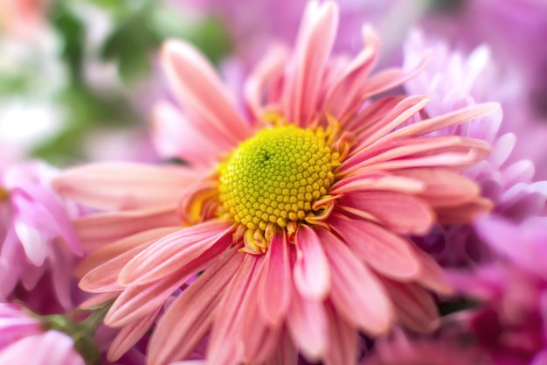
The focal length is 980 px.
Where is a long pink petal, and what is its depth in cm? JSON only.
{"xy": [125, 185], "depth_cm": 14.9}
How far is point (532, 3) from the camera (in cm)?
17.3
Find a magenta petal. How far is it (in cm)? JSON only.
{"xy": [275, 281], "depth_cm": 12.1}
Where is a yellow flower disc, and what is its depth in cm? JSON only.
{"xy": [276, 177], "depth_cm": 13.3}
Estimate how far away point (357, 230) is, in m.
0.12
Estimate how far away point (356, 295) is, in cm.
11.3
